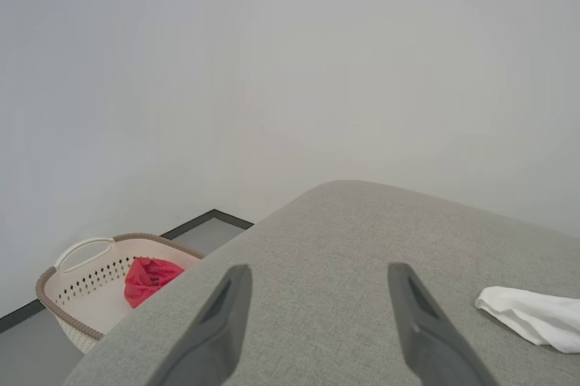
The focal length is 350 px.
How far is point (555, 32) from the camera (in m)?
0.56
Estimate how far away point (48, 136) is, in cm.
61.6
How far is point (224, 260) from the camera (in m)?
0.35
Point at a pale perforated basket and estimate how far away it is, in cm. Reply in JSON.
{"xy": [81, 288], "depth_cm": 63.6}
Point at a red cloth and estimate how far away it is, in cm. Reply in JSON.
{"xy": [153, 272], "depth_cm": 65.1}
